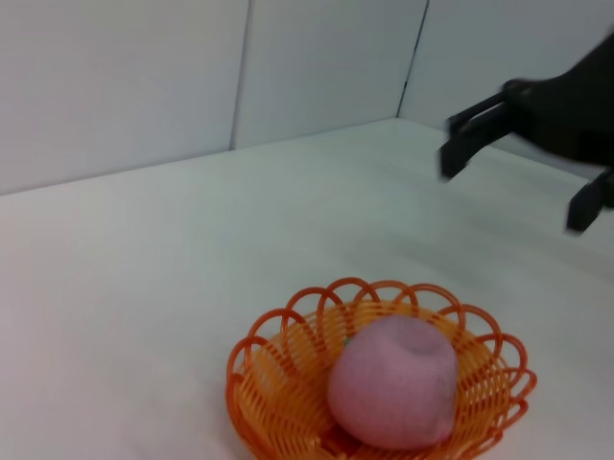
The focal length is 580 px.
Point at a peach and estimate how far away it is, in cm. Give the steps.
Position in the image: (393, 380)
Edges: (329, 378), (457, 387)
Apparent span = sqrt((457 - 329)**2 + (387 - 378)**2) = 128 px
Real span ~ 5.9 cm
Distance from the camera = focal length * real span / apparent span = 580 * 5.9 / 128 = 26.7 cm
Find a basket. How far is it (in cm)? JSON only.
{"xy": [259, 354], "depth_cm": 28.4}
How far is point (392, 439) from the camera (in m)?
0.261
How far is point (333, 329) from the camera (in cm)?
32.3
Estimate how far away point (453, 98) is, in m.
0.850
